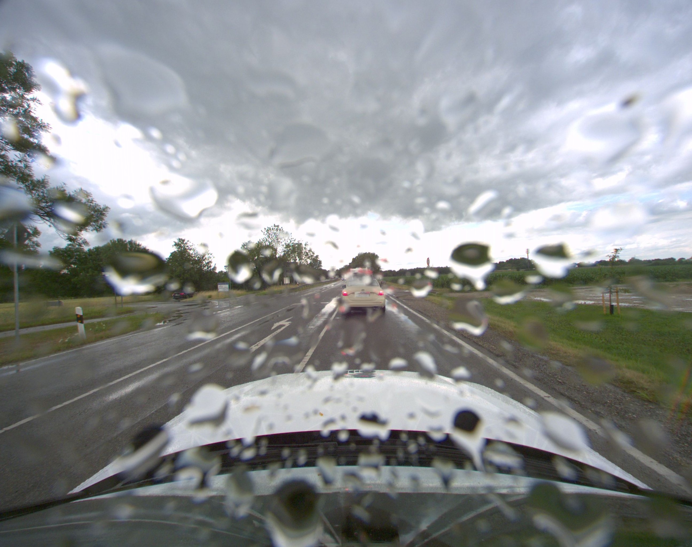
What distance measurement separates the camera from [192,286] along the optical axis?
4890cm

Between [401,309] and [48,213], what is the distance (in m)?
17.4

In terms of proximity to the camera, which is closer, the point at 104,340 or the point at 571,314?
the point at 104,340

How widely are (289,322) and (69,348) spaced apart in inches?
220

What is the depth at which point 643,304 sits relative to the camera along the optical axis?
41.7 ft

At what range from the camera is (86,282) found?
45.8 meters

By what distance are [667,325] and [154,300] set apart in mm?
52729

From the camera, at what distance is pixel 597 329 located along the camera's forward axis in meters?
8.38

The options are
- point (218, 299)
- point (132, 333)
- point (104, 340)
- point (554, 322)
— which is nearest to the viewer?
point (104, 340)

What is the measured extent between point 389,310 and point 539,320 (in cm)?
596

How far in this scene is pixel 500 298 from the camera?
1879cm

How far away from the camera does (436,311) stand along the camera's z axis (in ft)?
36.6

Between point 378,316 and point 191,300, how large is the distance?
2979 centimetres

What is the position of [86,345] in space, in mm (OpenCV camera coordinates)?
(-7017, 1929, 6879)

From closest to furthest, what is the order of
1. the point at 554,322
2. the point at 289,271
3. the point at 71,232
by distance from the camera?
the point at 554,322
the point at 71,232
the point at 289,271

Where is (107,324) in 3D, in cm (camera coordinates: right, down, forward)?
(-1001, 215, 1064)

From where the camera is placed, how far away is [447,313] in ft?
34.6

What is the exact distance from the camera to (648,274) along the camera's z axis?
3214 centimetres

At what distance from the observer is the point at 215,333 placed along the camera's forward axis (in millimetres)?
7161

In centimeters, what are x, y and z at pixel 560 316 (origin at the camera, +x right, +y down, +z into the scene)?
(886, 184, 1093)

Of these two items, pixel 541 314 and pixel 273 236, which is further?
pixel 273 236

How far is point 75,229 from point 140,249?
158 ft

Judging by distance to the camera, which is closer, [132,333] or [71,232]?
[132,333]
